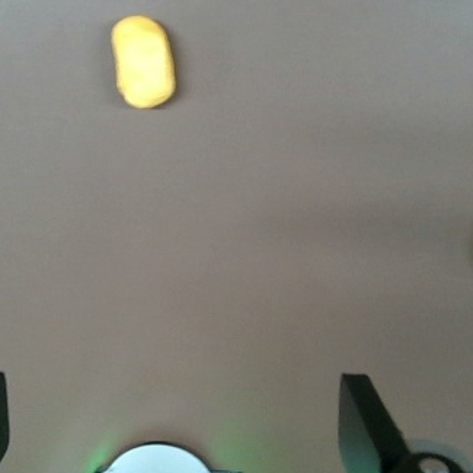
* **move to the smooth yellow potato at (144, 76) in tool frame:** 2 in left, 6 in up, 16 in forward
